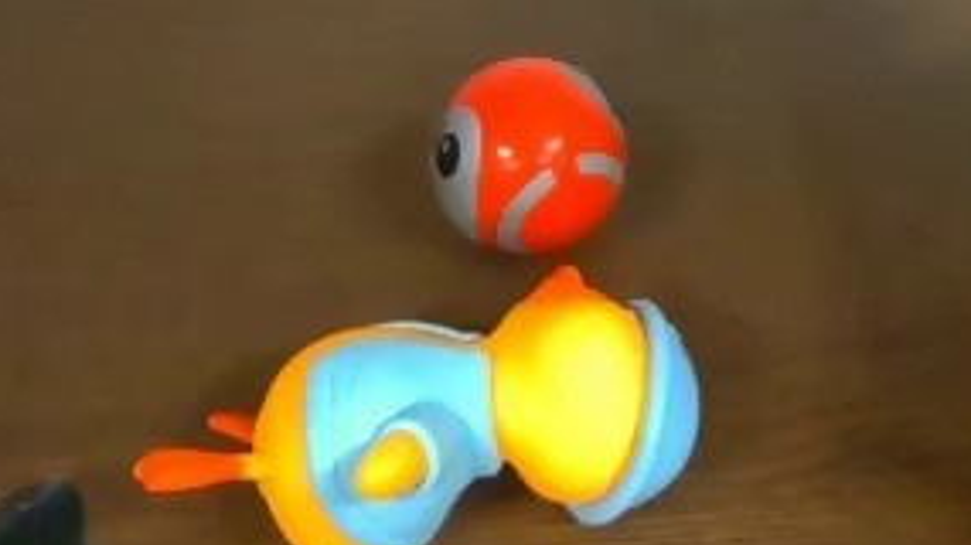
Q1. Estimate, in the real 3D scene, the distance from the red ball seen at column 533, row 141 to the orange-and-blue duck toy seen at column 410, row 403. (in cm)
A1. ~9.5 cm

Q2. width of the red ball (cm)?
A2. ~5.5 cm

